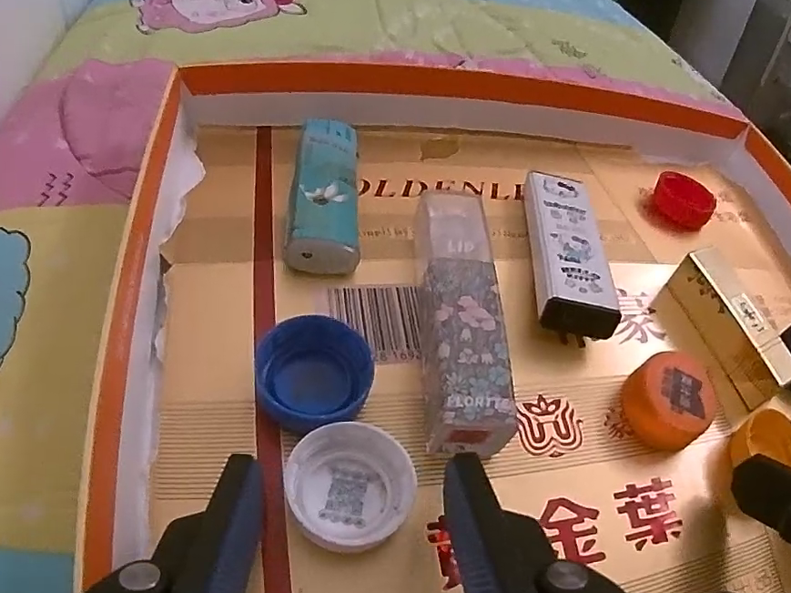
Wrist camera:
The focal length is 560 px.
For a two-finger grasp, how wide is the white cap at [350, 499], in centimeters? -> 3.1 centimeters
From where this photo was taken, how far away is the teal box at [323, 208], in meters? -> 0.176 meters
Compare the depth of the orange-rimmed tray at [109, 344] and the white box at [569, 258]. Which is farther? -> the white box
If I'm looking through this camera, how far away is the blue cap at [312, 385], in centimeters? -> 14.5 centimeters
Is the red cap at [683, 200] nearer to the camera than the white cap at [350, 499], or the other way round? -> the white cap
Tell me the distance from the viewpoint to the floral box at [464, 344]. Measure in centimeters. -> 14.1 centimeters
